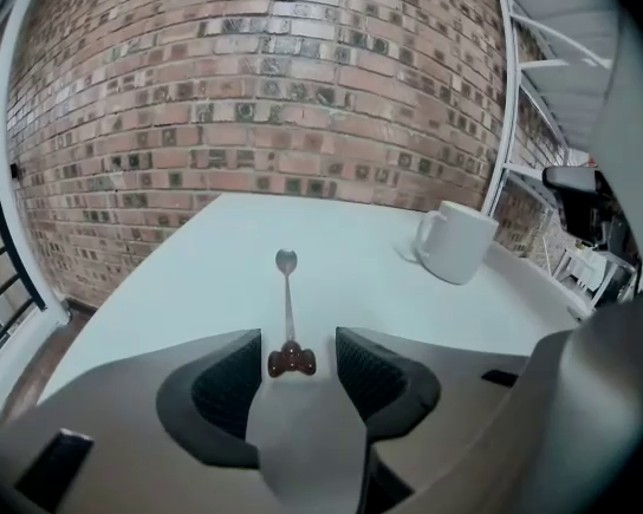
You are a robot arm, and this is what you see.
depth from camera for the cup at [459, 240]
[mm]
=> about 191 mm
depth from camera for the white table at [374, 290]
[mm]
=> about 192 mm
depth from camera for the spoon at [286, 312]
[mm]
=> about 147 mm
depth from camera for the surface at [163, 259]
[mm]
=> about 161 mm
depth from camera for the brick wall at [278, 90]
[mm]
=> about 314 mm
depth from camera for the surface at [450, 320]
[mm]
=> about 165 mm
